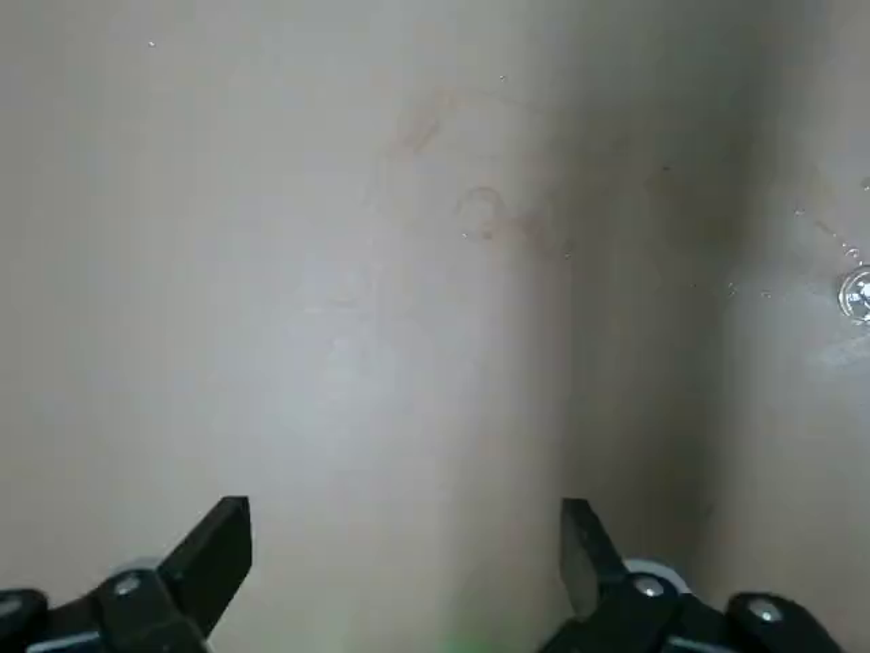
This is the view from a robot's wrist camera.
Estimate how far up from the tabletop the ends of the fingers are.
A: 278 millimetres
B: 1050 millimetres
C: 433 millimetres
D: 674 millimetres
C
